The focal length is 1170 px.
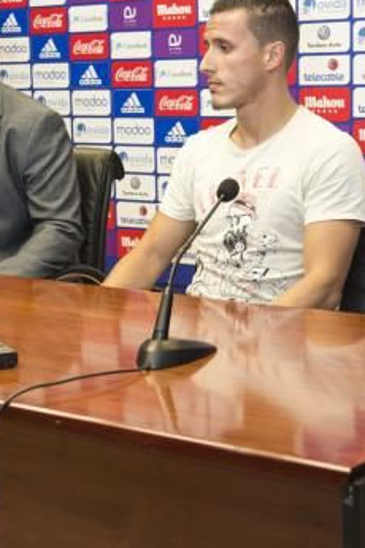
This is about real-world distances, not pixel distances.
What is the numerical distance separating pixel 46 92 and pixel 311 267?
7.57 ft

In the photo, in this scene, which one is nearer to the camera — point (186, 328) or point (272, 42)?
point (186, 328)

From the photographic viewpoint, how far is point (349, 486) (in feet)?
3.69

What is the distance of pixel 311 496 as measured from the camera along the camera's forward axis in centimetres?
121

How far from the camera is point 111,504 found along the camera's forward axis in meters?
1.38

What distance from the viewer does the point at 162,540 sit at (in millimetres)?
1343

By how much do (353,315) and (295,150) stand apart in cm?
72

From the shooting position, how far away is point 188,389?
4.61 feet

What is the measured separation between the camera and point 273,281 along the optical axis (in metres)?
2.46

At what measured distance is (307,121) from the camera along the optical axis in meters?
2.52

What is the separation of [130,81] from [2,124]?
4.38 feet

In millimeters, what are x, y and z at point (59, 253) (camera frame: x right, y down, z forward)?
(-288, -48, 2736)

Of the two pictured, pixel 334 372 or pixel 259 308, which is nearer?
pixel 334 372

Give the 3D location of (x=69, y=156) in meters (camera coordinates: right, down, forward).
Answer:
(-0.27, -0.28, 2.80)

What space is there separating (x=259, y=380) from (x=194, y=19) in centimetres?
266

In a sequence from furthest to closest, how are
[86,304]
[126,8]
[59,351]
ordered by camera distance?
[126,8], [86,304], [59,351]

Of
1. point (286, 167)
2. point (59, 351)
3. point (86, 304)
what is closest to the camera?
point (59, 351)

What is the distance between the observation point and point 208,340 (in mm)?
1662

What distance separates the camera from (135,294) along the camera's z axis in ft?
6.71

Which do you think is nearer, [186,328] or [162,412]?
[162,412]

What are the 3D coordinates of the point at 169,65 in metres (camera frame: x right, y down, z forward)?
(-0.05, -0.71, 4.01)

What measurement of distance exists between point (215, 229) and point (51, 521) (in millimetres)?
1175

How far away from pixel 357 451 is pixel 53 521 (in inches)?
18.2
